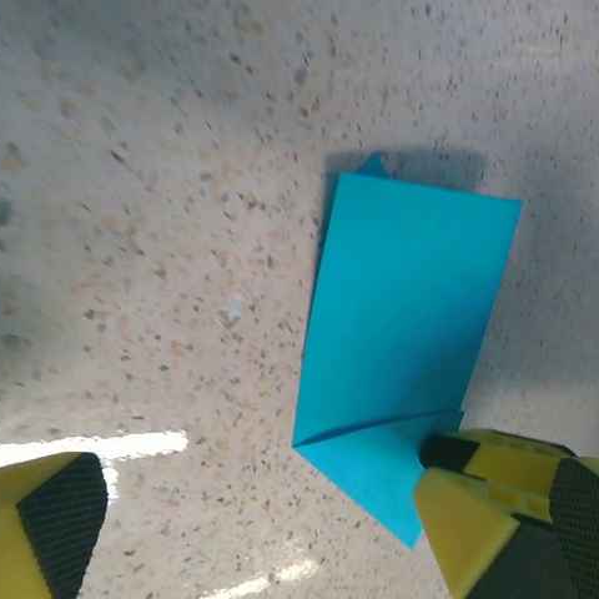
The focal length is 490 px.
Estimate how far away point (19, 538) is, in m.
0.069
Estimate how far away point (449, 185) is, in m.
0.204
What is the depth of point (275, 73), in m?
0.133
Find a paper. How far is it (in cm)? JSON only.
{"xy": [413, 258], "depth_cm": 18.6}
